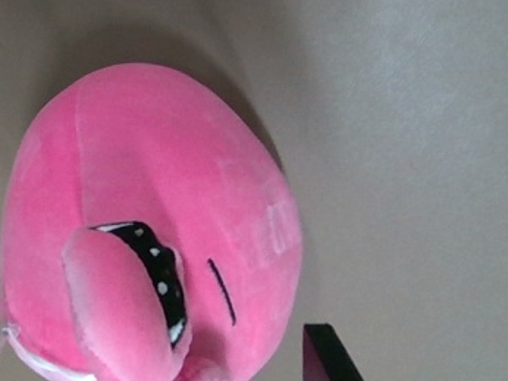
need to line up on the pink plush toy at column 151, row 230, how much each way
Answer in a sentence.
You'd go 0.3 centimetres to the right and 1.4 centimetres up.
how far in front of the tool tip is the pink plush toy at column 151, row 230, along the approach
Tell me briefly.
Looks like 5.8 centimetres.
